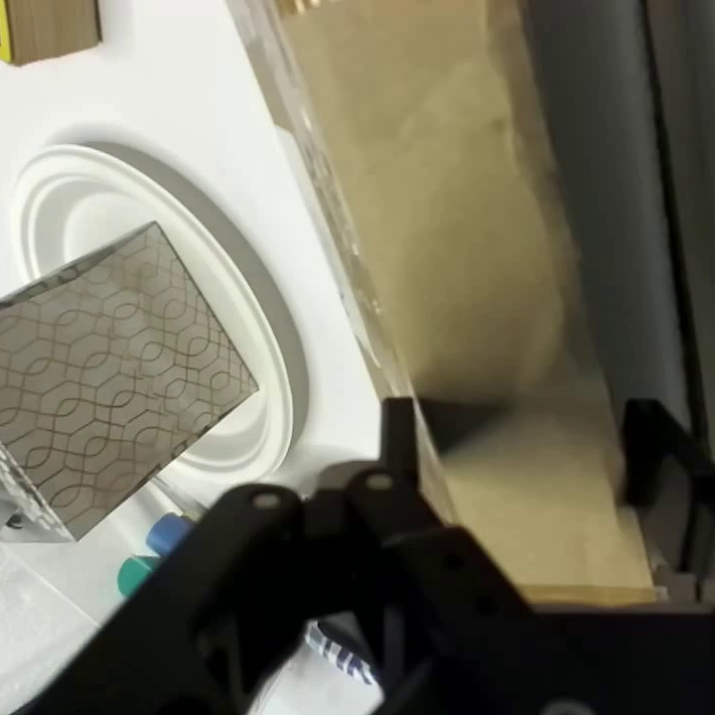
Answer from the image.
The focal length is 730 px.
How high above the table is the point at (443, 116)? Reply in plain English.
Its height is 11.5 cm.
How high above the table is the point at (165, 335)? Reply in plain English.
It's 3.3 cm up.
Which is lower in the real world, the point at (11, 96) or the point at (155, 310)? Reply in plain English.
It's the point at (11, 96).
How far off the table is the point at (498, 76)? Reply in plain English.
Its height is 10.9 cm.
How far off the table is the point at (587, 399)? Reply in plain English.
It's 11.4 cm up.
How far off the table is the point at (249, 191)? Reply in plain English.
It's 0.0 cm up.
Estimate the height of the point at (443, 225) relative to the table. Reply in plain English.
It's 11.9 cm up.
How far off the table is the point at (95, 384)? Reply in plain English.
Its height is 8.1 cm.
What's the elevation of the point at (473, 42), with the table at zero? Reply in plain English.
Its height is 11.0 cm.
